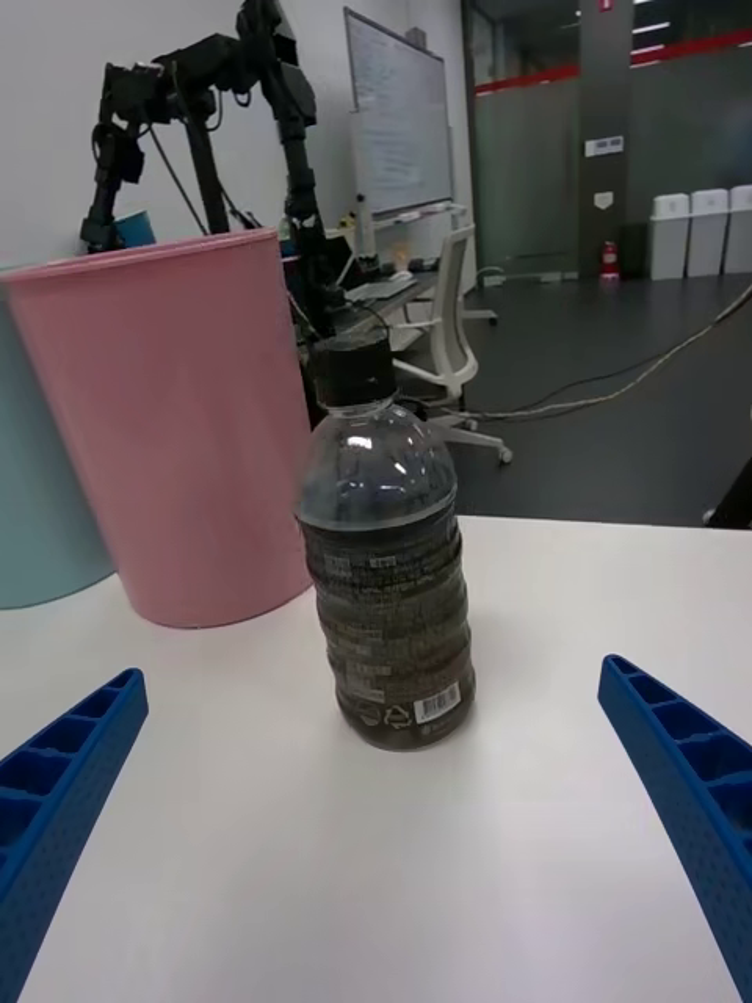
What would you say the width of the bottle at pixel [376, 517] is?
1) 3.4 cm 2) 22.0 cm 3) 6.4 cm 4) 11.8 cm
3
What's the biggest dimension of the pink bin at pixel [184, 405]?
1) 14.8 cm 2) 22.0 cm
2
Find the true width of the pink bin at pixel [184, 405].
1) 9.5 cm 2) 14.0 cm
2
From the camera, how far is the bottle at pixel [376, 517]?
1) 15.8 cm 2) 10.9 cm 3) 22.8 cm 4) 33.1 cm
3
